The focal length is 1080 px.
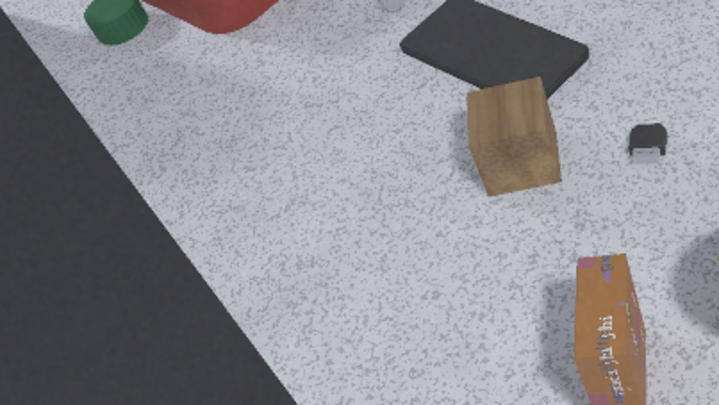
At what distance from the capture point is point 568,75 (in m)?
0.82

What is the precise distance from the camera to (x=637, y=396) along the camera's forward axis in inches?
23.14

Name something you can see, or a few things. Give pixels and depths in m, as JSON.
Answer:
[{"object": "phone", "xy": [493, 47], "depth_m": 0.868}, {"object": "box", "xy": [611, 341], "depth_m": 0.564}, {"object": "plug", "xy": [648, 143], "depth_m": 0.739}]

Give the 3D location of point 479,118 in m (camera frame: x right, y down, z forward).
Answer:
(0.083, -0.059, 0.750)

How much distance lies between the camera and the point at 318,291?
77.0cm

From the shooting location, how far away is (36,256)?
27.9 centimetres

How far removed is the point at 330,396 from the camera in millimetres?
706

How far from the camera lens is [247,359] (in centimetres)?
36.1

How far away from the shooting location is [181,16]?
1051 millimetres

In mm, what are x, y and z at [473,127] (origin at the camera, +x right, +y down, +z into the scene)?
(79, -52, 746)

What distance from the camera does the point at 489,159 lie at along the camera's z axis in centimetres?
74.4
